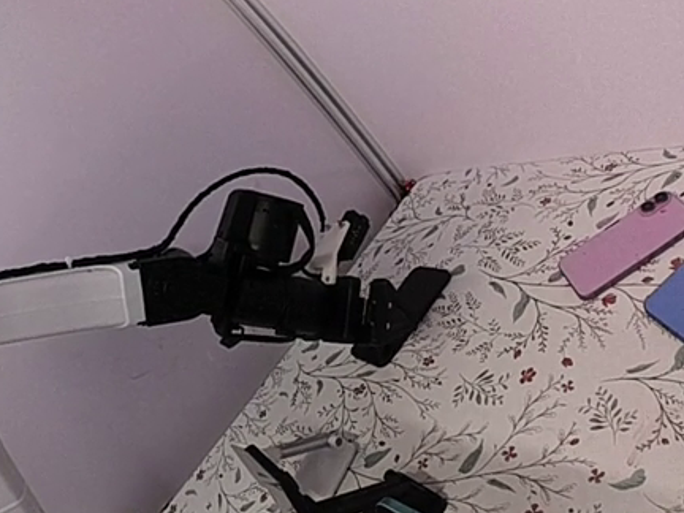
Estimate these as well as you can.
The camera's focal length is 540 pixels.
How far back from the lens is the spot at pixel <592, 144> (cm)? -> Around 62.4 centimetres.
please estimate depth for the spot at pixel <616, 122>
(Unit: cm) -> Around 57.4 centimetres.
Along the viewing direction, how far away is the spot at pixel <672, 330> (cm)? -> Around 38.2 centimetres.
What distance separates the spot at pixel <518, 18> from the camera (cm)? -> Around 55.8 centimetres.
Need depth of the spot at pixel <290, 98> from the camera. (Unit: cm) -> Around 85.2 centimetres.
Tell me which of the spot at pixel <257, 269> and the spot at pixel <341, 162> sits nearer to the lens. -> The spot at pixel <257, 269>.
